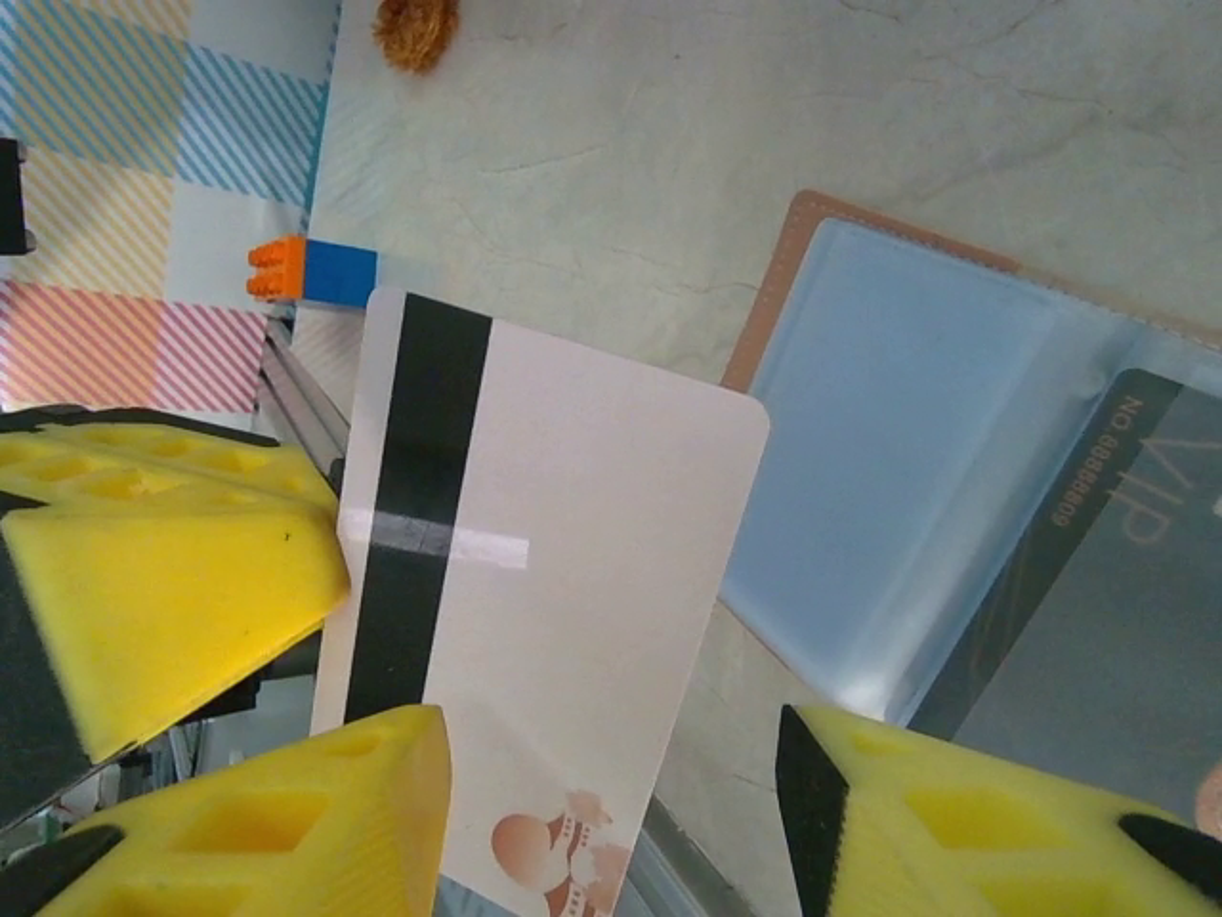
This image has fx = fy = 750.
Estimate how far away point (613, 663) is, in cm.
9.7
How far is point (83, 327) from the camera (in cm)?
52.3
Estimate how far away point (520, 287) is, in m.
0.295
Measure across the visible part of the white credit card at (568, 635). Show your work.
Actual span ≈ 5.0 cm
Edges: (350, 567), (691, 673)
Span in pixels = √((691 - 350)² + (673 - 567)²) = 357 px
